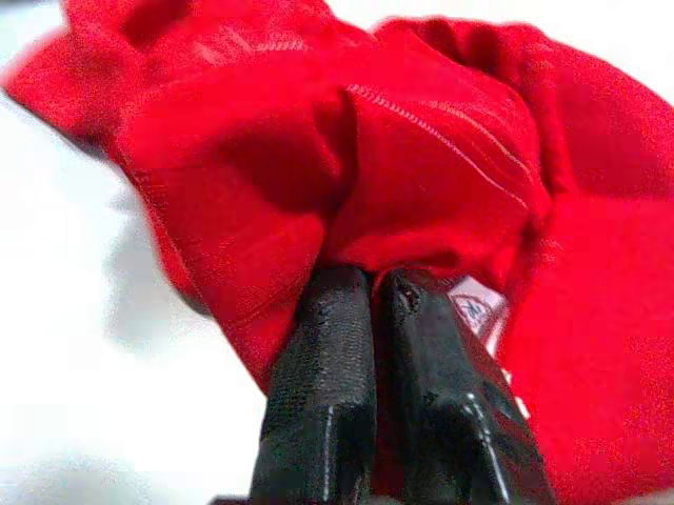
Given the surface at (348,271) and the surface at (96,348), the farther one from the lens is the surface at (96,348).
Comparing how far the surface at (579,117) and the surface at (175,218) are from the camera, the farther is the surface at (579,117).
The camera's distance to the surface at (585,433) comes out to 79 mm.
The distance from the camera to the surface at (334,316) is 69 mm.
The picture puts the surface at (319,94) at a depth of 74 mm.
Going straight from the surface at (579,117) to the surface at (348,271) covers 109 mm.
